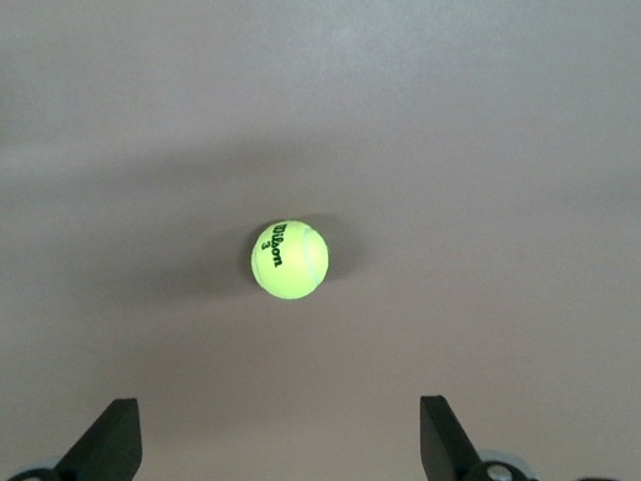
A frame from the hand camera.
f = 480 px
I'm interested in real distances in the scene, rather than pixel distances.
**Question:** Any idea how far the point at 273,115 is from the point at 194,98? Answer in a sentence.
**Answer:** The straight-line distance between the point at 273,115 and the point at 194,98 is 7.0 centimetres.

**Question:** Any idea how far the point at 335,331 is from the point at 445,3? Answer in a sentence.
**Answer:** The straight-line distance between the point at 335,331 and the point at 445,3 is 31.8 centimetres.

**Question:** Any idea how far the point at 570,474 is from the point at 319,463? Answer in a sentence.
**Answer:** The straight-line distance between the point at 570,474 and the point at 319,463 is 29.1 centimetres.

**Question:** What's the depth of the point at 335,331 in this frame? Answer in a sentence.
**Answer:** As far as I can tell, the point at 335,331 is 49.0 centimetres from the camera.

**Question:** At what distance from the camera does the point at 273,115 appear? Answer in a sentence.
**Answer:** The camera's distance to the point at 273,115 comes out to 41.9 centimetres.

